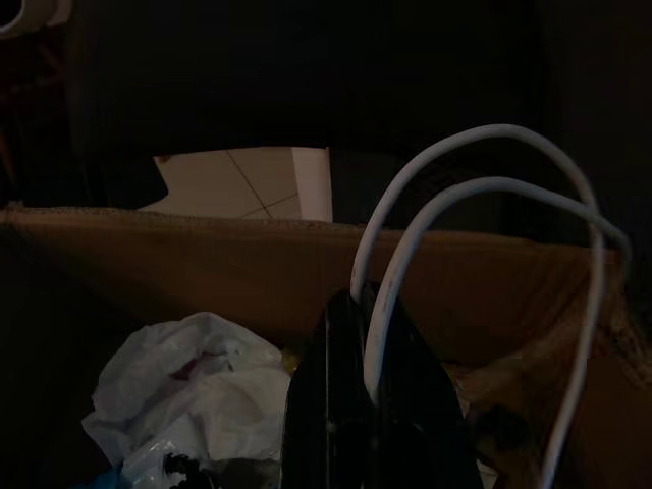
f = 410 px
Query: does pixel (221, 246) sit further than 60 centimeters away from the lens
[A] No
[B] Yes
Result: [A]
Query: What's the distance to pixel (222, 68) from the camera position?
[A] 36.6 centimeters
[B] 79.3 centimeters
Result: [A]
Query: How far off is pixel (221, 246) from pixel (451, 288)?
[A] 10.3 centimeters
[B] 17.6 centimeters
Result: [B]
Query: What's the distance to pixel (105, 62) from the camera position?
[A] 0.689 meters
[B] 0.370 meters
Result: [B]
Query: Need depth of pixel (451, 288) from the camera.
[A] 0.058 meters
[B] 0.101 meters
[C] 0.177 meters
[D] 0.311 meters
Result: [D]
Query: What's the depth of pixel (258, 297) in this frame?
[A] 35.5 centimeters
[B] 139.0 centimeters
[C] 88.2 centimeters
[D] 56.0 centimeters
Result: [A]
